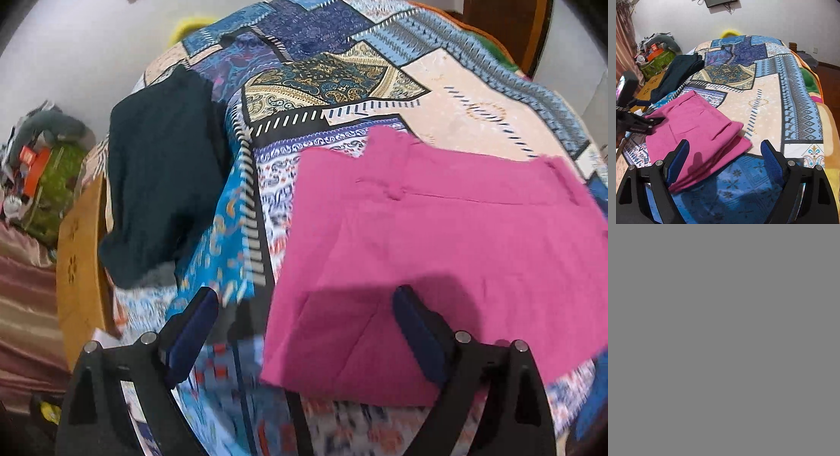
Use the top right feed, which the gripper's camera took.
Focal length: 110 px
What is the distance between the camera and the green blanket at (810, 81) in centimeters? Just the number.
25.9
Point (707, 97) is how far from the camera in centimeters? Just the number.
33.6
what is distance of point (739, 116) to the camera
Report lengths in centimeters. Just the number.
24.4
nearer the camera? point (713, 38) or point (758, 131)
point (758, 131)
